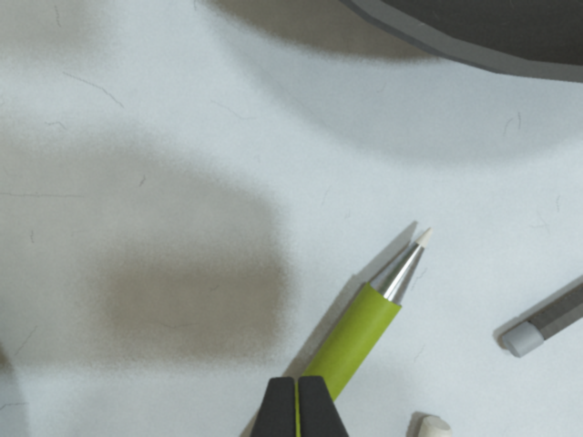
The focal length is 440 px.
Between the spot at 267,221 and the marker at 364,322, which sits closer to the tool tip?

The marker at 364,322

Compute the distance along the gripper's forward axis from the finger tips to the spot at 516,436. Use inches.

1.4 inches

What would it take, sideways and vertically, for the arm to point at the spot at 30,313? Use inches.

3.5 inches left / 0.4 inches up

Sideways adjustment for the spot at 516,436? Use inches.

3.1 inches right

